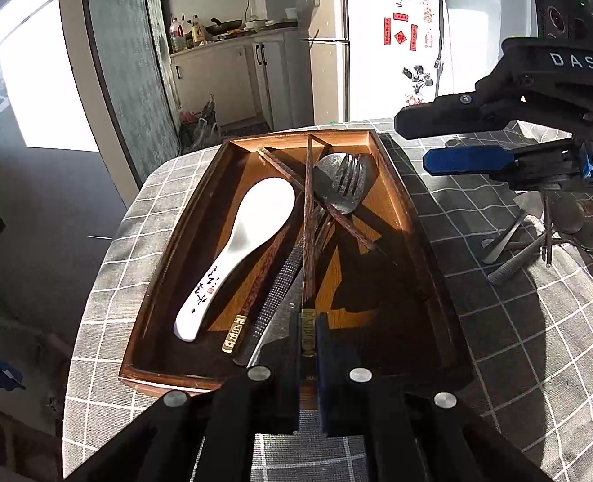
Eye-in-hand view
- Please tell me the depth of the metal fork at x=349, y=175 as seen from the camera. Tell me briefly.
- Around 22.9 centimeters.
- depth from camera for the white ceramic spoon at x=243, y=244
Tell me briefly.
- 18.3 centimeters from the camera.
- How far apart, point to point, are point x=185, y=372 and the white ceramic spoon at x=243, y=244? Tell me briefly.
- Best guess: 9.1 centimeters.
- What's the z-distance of point x=536, y=305 from the camera? Tell me briefly.
- Approximately 13.9 centimeters.
- Which is the closer of the two, the brown wooden tray at x=418, y=240 or point x=386, y=200? Tell me briefly.
- It looks like the brown wooden tray at x=418, y=240 is nearer.
- At what distance from the camera does point x=76, y=167 appear? Tell me briefly.
- Close to 45.2 centimeters.
- Determine the additional camera distance of point x=384, y=103 over point x=192, y=312. Tell me briefly.
- Something like 67.5 centimeters.
- For this image, determine the depth of point x=185, y=372. Tell me briefly.
- Somewhere near 12.9 centimeters.
